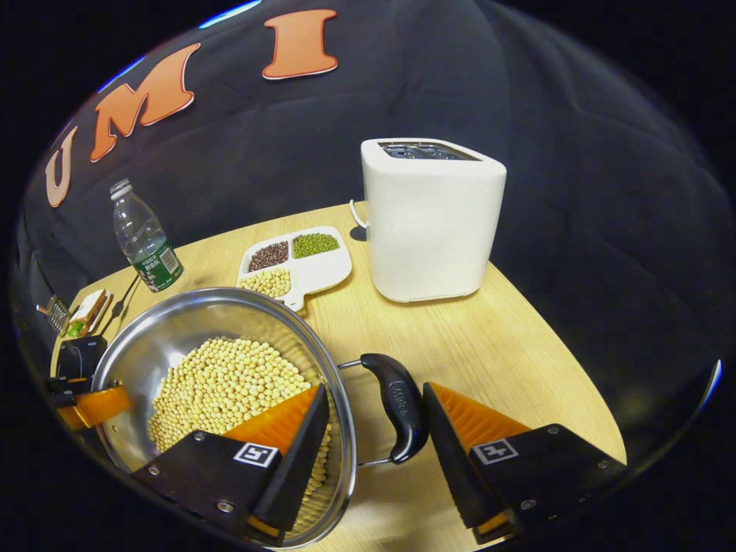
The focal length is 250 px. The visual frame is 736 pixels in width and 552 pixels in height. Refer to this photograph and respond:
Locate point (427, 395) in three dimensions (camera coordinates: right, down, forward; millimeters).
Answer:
(33, 76, 120)

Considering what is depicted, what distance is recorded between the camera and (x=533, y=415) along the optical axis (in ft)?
0.40

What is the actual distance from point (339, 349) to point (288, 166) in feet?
1.50

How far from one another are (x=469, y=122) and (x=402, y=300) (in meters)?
0.52

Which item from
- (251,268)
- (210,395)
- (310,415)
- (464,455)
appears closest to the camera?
(464,455)

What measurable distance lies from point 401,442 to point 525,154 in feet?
2.01

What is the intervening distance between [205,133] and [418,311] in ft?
1.85

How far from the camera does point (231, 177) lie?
43.9cm

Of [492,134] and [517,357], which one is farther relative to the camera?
[492,134]

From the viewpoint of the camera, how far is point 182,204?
16.81 inches

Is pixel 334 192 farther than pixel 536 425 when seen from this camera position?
Yes

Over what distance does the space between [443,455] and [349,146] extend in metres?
0.57

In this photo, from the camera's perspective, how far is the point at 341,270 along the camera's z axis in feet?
0.92

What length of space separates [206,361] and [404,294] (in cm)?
20.6

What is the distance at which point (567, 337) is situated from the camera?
44.3 centimetres

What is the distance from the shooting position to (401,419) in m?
0.11

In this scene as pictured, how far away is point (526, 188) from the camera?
1.475 feet

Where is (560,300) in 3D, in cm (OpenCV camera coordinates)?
(46.2, 6.5, 45.5)

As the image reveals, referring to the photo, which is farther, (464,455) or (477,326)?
(477,326)

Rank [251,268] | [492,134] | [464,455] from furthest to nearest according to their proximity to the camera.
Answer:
1. [492,134]
2. [251,268]
3. [464,455]

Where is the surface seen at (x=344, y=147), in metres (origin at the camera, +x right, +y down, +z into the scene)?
(-0.052, -0.320, 0.469)

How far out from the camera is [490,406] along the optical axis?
14.0 centimetres

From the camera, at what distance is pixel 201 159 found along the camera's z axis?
1.259ft
